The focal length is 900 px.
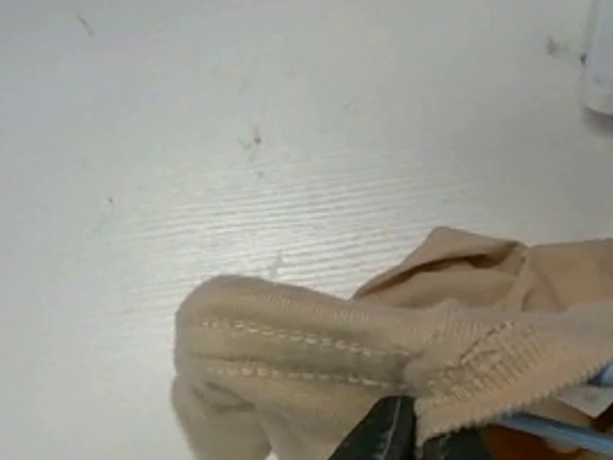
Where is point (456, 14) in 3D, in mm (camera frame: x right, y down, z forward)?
(95, -135, 568)

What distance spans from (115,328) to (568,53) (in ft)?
1.06

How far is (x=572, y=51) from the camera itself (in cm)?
55.2

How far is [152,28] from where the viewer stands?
59.5cm

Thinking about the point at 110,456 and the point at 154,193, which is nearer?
the point at 110,456

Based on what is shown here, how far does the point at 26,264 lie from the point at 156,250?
79 millimetres

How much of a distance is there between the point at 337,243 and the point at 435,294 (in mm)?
75

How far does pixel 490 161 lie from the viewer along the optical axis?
0.54 m

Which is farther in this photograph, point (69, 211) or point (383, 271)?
point (69, 211)

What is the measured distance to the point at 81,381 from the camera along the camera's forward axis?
21.49 inches

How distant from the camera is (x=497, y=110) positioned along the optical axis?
54.9cm

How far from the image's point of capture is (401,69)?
1.853 ft

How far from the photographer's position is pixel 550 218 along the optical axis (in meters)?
0.53

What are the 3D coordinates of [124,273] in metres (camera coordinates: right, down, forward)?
(-0.106, 0.027, 0.558)

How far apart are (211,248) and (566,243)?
8.37 inches

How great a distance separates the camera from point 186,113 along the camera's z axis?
1.896 ft

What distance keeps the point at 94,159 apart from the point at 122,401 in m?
0.15

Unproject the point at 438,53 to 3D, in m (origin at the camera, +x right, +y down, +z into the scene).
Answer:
(0.083, -0.109, 0.564)

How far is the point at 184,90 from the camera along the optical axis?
1.909ft

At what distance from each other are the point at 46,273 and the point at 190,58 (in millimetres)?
158
